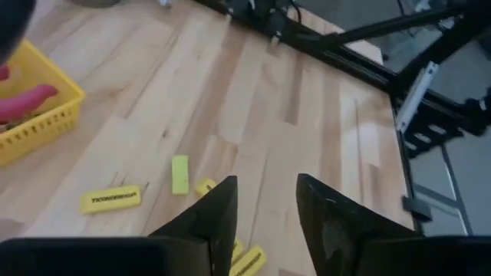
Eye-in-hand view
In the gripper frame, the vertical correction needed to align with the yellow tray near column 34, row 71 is 33 mm up.
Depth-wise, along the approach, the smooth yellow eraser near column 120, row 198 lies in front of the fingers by 139 mm.
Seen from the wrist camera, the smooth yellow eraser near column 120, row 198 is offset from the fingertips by 152 mm left.
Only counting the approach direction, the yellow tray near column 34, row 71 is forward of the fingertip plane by 196 mm.
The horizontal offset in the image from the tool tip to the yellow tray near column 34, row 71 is 256 mm left.
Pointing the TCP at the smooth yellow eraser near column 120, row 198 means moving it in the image down.
